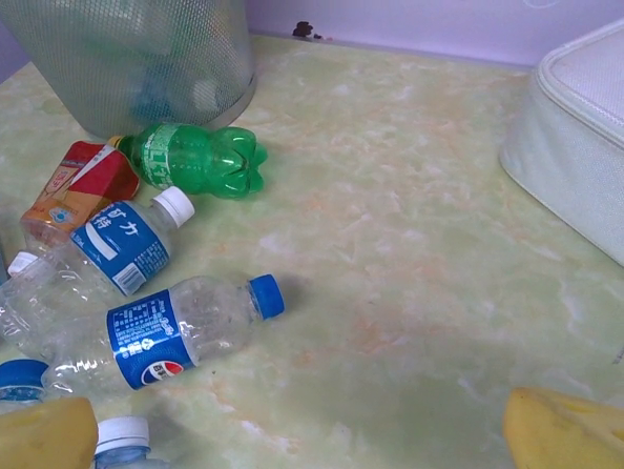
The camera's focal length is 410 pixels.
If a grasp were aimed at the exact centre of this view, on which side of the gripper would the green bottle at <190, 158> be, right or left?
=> left
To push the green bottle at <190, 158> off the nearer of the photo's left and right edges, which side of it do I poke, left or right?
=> right
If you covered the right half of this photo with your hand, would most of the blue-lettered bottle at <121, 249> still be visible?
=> yes
